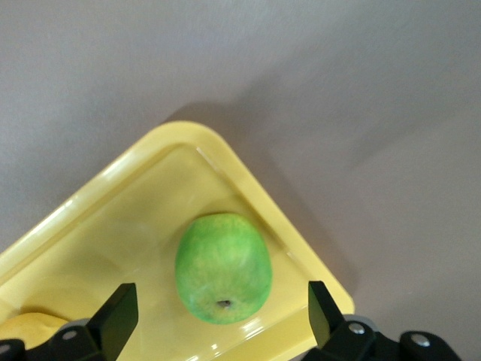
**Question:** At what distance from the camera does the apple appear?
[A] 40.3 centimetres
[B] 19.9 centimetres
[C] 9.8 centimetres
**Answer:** B

